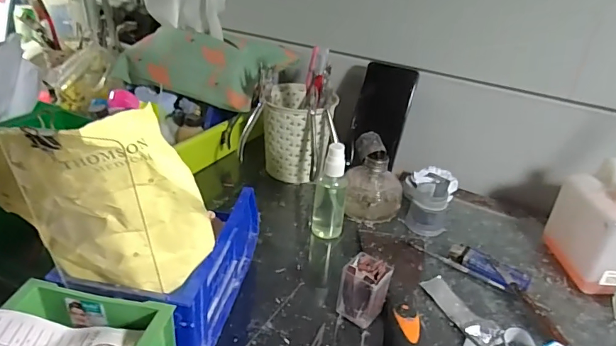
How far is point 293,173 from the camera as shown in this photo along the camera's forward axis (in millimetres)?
572

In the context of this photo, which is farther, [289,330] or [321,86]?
[321,86]

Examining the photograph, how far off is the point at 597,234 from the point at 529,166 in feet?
0.581

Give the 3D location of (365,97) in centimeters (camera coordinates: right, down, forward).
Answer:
(9.4, -12.5, 70.9)

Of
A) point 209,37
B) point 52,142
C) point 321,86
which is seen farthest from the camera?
point 209,37

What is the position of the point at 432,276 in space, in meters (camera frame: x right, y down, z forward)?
(0.127, 0.105, 0.438)

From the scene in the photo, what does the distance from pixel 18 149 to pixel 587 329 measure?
0.469 meters

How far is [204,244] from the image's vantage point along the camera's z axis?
28.5 cm

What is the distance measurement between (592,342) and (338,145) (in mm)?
293

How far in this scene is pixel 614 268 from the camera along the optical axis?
418 mm

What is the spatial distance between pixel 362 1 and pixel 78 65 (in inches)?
22.06

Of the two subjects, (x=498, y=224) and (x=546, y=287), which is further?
(x=498, y=224)

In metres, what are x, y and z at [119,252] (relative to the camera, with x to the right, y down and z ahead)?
(-0.118, 0.049, 0.269)

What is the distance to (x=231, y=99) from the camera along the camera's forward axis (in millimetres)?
558

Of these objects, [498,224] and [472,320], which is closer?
[472,320]

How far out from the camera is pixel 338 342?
0.362 m

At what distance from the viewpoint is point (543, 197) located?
560mm

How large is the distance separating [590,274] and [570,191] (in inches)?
3.34

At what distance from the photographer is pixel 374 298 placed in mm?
363

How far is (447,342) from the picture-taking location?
372 mm

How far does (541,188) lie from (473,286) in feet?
0.696

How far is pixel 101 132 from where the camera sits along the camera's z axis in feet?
0.719

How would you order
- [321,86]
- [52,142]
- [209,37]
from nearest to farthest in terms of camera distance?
1. [52,142]
2. [321,86]
3. [209,37]
